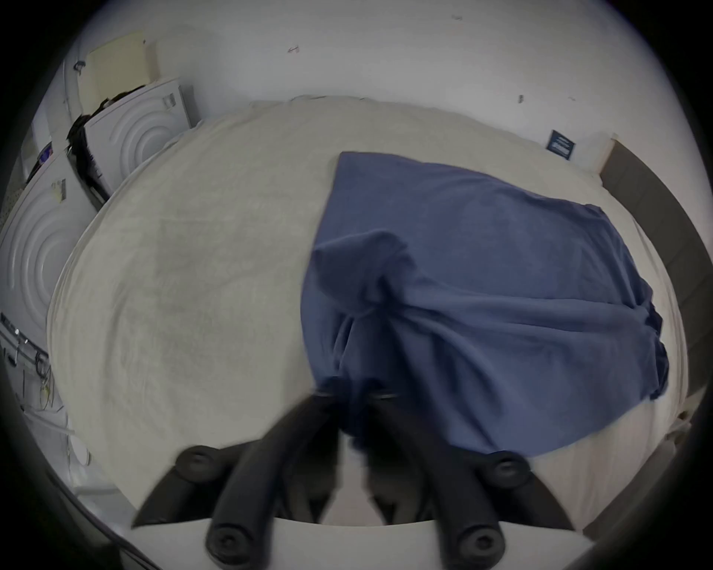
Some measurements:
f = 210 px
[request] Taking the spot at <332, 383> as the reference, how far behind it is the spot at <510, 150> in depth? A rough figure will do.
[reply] 27 centimeters
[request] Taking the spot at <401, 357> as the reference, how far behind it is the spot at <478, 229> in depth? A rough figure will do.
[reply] 5 centimeters
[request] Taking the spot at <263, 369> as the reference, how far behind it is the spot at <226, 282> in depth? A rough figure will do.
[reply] 3 centimeters
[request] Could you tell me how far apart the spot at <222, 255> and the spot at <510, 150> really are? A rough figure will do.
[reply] 64 centimeters
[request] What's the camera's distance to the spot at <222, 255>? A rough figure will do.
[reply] 16 centimeters
